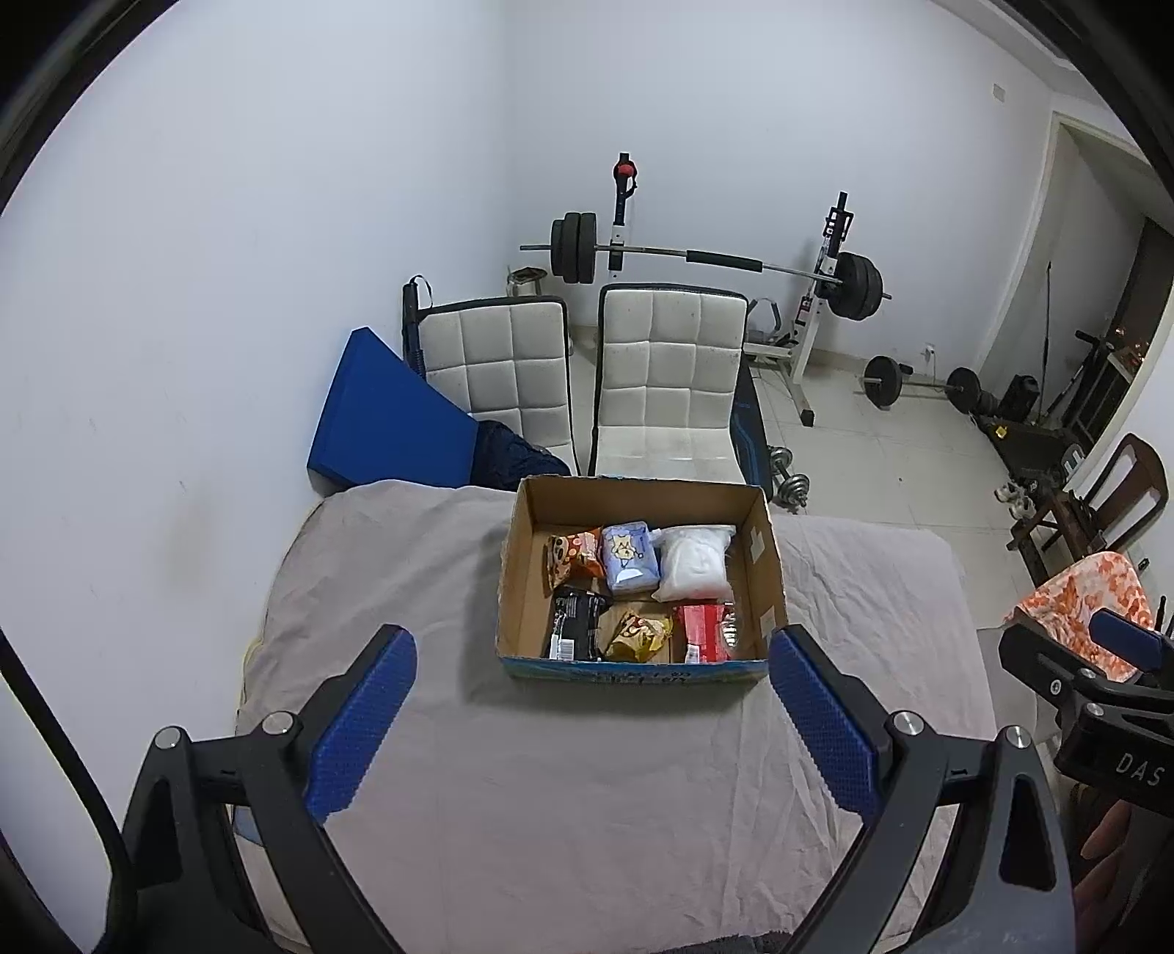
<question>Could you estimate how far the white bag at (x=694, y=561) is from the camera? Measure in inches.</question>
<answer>23.3 in</answer>
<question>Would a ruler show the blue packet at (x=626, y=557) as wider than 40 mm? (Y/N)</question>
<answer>Y</answer>
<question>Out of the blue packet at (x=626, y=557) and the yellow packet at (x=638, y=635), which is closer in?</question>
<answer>the yellow packet</answer>
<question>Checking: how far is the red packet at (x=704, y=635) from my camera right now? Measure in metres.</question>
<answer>0.554 m</answer>
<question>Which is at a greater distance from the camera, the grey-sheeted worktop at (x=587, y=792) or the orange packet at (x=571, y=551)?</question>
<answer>the orange packet</answer>
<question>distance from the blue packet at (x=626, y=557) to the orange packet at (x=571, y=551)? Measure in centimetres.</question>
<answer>8.3 cm</answer>
